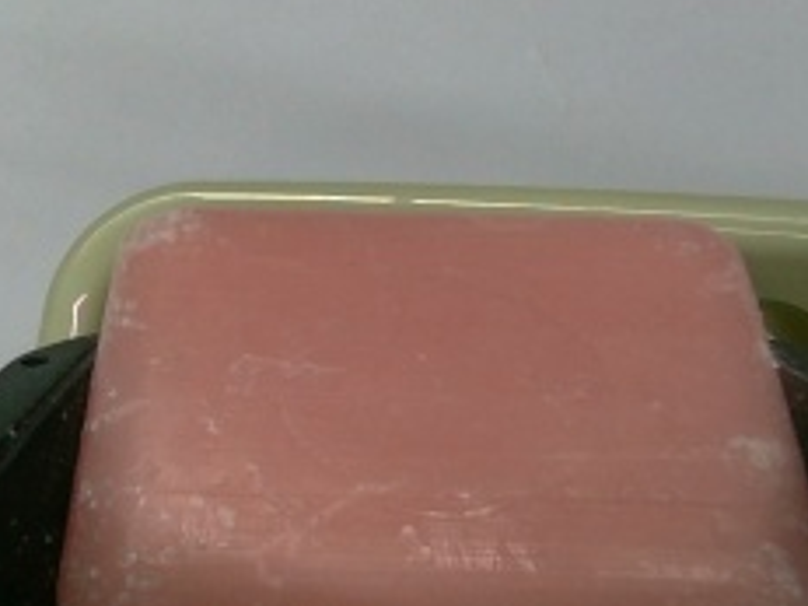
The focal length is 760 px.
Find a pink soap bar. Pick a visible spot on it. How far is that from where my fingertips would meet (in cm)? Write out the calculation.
Where the fingertips would meet: pixel (419, 394), depth ≈ 11.2 cm
Pink soap bar: pixel (438, 471), depth ≈ 7.1 cm
Ahead = object depth - fingertip depth = 7.1 - 11.2 = -4.1 cm
Right of the fingertips ≈ -0.1 cm
Down from the fingertips ≈ 0.5 cm
Straight-line distance = √(ahead² + right² + down²) = √((-4.1)² + (-0.1)² + 0.5²) = 4.1 cm
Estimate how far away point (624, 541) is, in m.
0.07
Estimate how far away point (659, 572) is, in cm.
6.7
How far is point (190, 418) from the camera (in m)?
0.07
